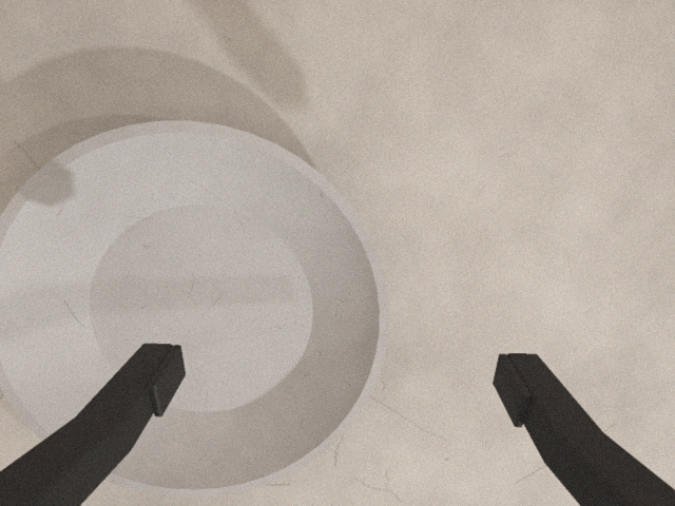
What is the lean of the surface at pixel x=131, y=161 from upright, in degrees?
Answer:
About 59 degrees
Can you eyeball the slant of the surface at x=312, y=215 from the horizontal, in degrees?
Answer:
About 30 degrees
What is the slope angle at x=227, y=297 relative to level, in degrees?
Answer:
About 0 degrees
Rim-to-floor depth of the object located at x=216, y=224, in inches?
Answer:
About 0.6 in
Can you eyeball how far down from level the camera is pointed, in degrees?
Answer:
About 77 degrees
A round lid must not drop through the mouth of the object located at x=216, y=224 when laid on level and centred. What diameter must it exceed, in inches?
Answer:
About 5.2 in
